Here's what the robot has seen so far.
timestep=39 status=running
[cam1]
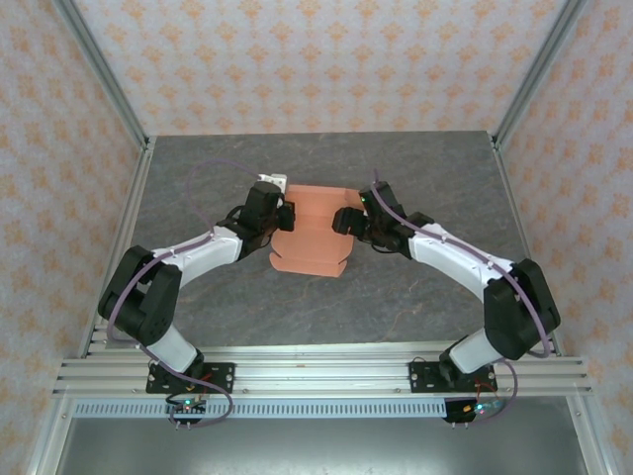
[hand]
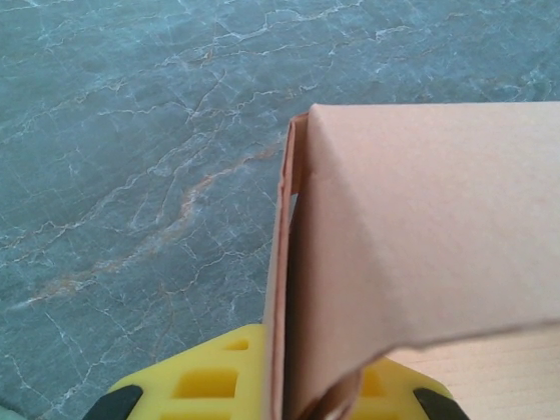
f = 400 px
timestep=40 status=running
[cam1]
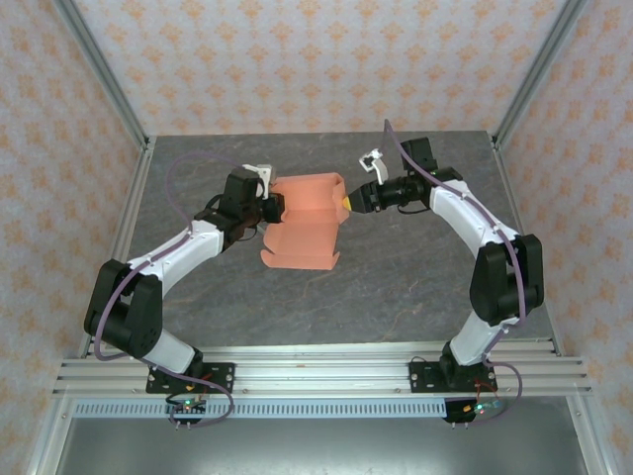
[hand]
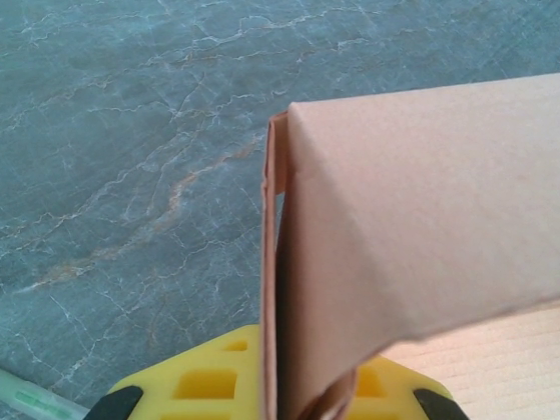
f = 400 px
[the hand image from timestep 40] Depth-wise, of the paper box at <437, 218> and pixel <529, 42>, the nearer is the paper box at <437, 218>.
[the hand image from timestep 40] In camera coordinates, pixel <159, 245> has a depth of 24 cm.
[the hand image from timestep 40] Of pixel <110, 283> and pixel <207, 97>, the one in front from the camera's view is pixel <110, 283>.
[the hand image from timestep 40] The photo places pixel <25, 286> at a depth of 21 cm.
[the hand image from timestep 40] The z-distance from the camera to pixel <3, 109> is 24 cm.
